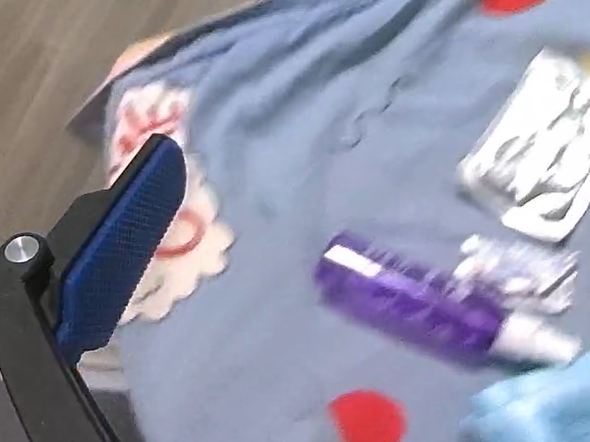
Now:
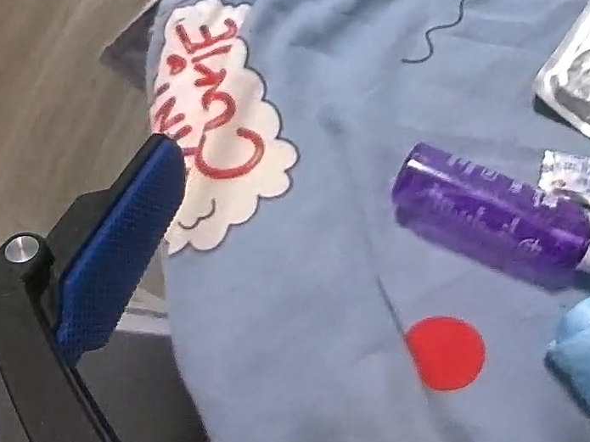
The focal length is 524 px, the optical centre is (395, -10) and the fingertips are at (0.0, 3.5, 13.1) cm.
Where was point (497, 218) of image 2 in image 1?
[411, 305]
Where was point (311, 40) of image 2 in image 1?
[248, 125]
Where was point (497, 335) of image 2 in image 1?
[415, 409]
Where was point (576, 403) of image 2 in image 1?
out of view
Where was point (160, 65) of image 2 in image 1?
[113, 145]
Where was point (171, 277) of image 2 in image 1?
[126, 344]
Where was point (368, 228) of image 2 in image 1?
[296, 308]
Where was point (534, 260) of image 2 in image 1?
[447, 343]
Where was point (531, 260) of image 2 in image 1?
[445, 344]
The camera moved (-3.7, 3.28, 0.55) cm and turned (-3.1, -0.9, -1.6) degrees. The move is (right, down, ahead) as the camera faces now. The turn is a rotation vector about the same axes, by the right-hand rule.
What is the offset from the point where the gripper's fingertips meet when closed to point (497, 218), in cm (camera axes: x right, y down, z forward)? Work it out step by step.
Same point in image 1: (411, 305)
Lens distortion: too large to triangulate
Depth by eye ≈ 20.2 cm
Right of the camera ≈ 4.3 cm
Down from the camera ≈ 9.6 cm
Offset = (right, down, depth) − fingertips = (4.3, 9.6, 20.2) − (0.0, 3.5, 13.1) = (4.3, 6.1, 7.1) cm
Between the fingers? no
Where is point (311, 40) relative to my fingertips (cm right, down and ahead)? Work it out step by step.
Same point in image 1: (248, 125)
Lens distortion: too large to triangulate
Depth by eye ≈ 29.0 cm
Right of the camera = (x − centre x) × depth / focal length = (311 − 395) × 29.0 / 524 = -4.6 cm
Down from the camera = (y − centre y) × depth / focal length = (40 − (-10)) × 29.0 / 524 = 2.8 cm
Offset = (right, down, depth) − fingertips = (-4.6, 2.8, 29.0) − (0.0, 3.5, 13.1) = (-4.6, -0.7, 15.9) cm
Between the fingers? no
